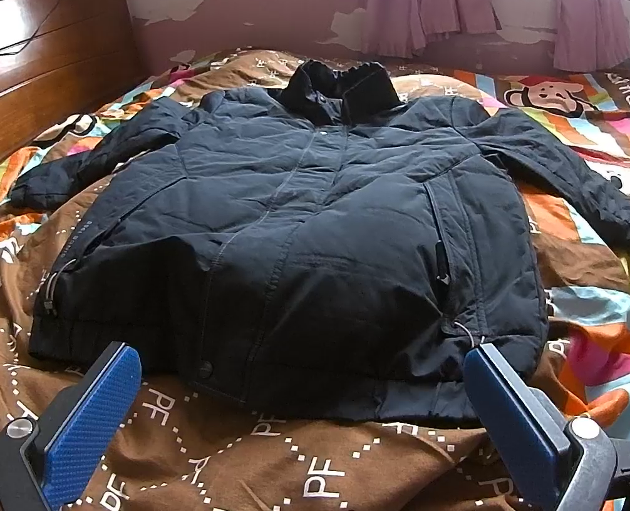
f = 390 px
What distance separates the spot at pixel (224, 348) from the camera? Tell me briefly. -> Its depth is about 30.3 centimeters.
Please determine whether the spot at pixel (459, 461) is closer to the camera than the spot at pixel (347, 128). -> yes
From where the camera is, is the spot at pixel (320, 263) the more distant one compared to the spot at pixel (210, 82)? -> no
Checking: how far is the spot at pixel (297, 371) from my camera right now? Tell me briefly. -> It's 29.0 centimeters away.
